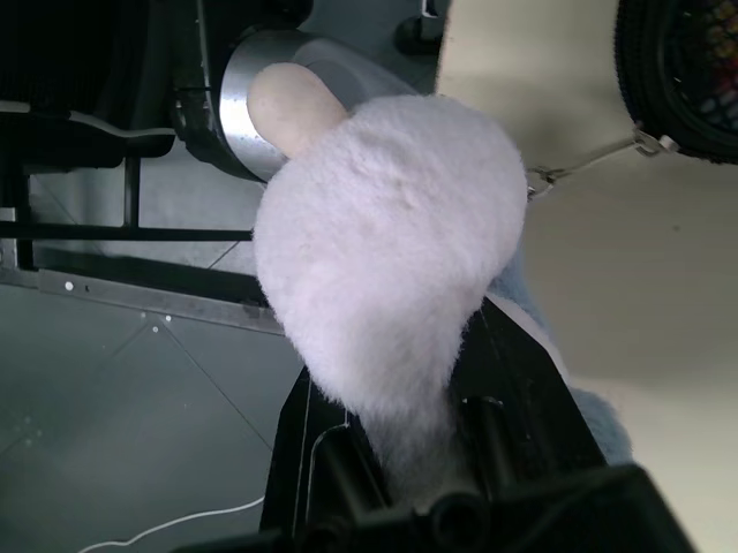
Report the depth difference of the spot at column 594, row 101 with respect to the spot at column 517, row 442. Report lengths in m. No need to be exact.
about 0.08 metres
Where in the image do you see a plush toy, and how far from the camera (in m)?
column 385, row 288, 0.06 metres
